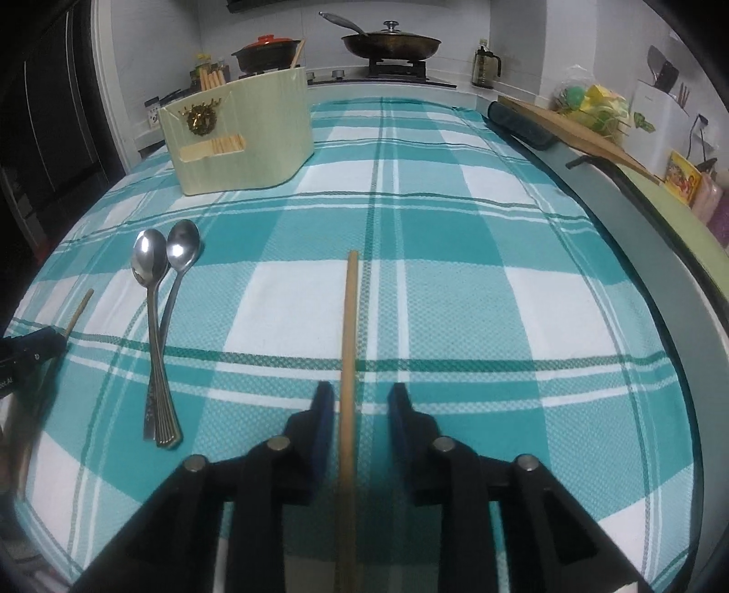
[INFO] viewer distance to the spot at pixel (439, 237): 8 inches
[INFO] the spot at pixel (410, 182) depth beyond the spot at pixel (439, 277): 3 inches
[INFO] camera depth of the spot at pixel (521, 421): 5 inches
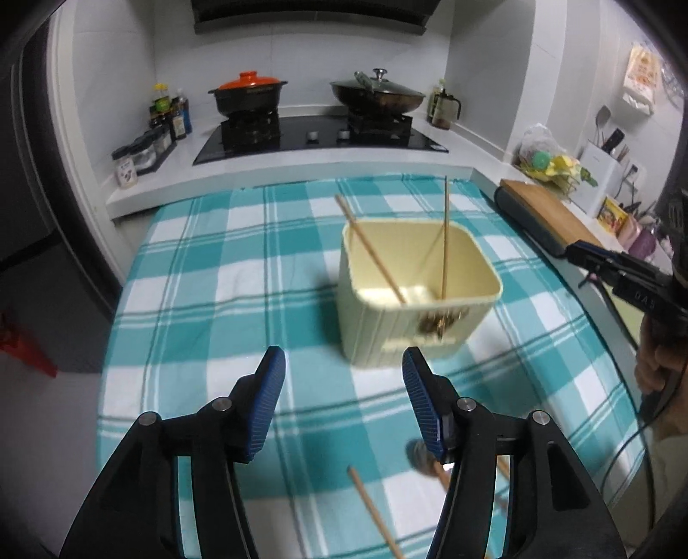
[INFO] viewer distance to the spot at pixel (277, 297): 15 inches
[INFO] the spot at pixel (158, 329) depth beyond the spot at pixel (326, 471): 4 inches
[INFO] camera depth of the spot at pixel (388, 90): 25 inches
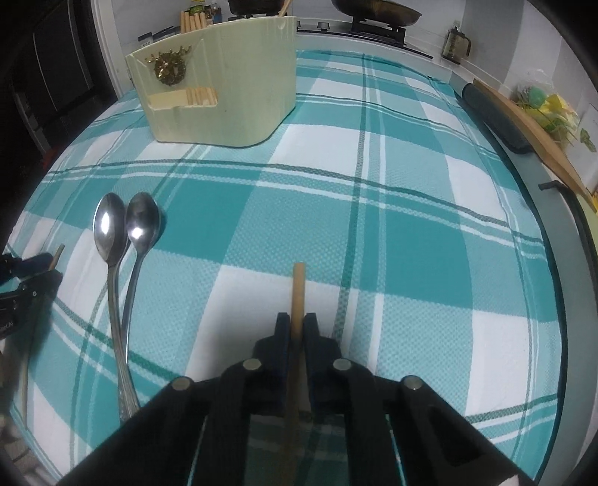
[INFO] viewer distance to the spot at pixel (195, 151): 8 inches
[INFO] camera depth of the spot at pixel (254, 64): 5 inches
